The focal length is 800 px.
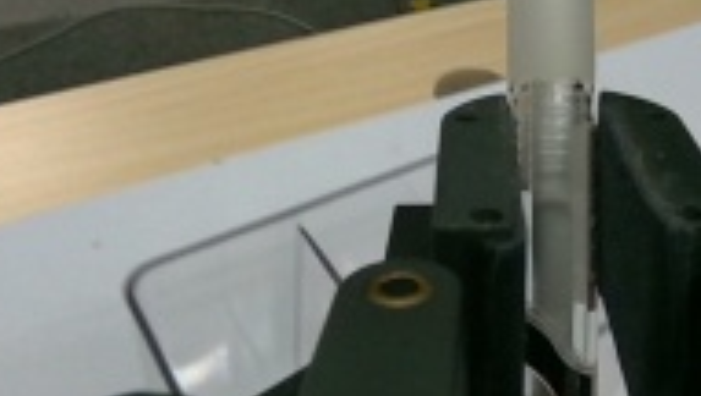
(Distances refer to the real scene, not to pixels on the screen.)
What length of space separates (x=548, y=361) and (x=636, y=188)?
23 millimetres

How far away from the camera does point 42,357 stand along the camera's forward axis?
291 mm

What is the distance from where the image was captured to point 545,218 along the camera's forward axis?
88 mm

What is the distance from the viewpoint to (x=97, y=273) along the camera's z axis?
0.315 metres

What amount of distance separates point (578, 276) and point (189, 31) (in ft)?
5.123

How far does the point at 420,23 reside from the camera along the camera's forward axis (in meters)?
0.482

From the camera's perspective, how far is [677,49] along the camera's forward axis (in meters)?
0.440

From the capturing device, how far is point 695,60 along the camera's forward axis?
43.3 cm

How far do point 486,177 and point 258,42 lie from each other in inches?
60.17

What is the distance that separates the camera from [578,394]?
87 mm

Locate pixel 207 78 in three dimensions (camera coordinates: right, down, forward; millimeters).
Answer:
(-74, -64, 433)

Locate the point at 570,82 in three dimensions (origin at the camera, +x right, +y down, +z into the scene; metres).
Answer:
(0.025, -0.013, 0.086)

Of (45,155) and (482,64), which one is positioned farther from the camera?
(482,64)

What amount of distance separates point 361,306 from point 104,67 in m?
1.502

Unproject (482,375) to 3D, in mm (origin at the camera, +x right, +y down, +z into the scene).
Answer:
(12, 16, 73)

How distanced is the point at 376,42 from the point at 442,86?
0.176ft

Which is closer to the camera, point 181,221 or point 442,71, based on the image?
point 181,221

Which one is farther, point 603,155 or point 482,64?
point 482,64

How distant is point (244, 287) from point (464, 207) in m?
0.246

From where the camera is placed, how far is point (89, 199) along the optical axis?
1.122 feet

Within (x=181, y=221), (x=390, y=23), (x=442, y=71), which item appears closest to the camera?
(x=181, y=221)

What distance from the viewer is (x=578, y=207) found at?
3.46 inches

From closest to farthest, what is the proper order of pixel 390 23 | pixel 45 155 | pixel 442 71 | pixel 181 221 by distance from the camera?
pixel 181 221
pixel 45 155
pixel 442 71
pixel 390 23
